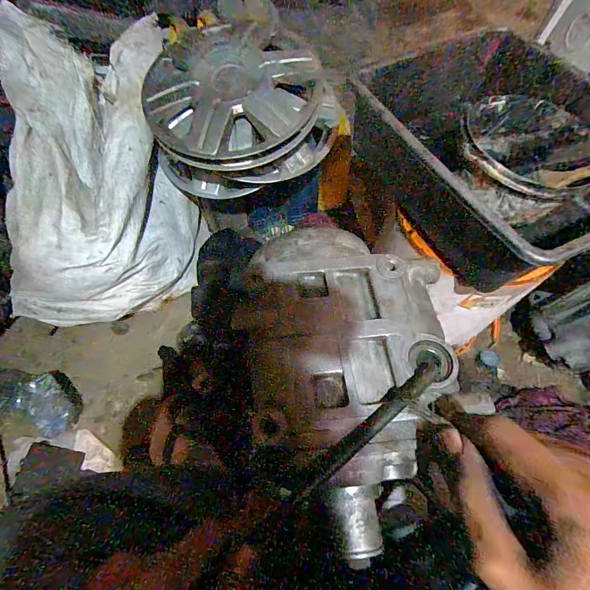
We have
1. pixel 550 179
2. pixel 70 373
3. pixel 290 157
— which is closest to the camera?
pixel 550 179

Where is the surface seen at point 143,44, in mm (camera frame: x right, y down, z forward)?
(-324, -532, 701)

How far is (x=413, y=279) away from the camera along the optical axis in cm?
27.8

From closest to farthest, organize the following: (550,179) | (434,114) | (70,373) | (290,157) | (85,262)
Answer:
1. (550,179)
2. (434,114)
3. (85,262)
4. (290,157)
5. (70,373)

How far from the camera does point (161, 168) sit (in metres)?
0.746

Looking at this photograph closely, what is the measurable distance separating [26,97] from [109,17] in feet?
0.765

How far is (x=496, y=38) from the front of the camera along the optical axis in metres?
0.530

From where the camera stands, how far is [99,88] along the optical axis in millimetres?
679

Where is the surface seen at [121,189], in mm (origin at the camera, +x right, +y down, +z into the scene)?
(-354, -212, 654)

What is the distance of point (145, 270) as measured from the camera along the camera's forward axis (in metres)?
0.725

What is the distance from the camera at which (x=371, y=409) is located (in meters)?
0.221

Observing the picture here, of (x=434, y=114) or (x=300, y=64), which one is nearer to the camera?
(x=434, y=114)

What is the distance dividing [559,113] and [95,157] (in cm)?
81.6

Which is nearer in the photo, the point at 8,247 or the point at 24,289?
the point at 8,247

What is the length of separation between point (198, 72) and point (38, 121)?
0.324 meters

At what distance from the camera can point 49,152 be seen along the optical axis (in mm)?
619

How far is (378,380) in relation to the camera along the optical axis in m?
0.240

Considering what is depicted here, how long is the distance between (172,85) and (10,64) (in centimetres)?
30.8

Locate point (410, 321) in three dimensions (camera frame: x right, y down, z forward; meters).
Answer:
(0.089, 0.021, 0.254)

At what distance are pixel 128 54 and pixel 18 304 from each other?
1.987 feet

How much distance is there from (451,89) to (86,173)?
27.12 inches

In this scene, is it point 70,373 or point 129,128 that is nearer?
point 129,128

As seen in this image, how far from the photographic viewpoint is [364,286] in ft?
0.914
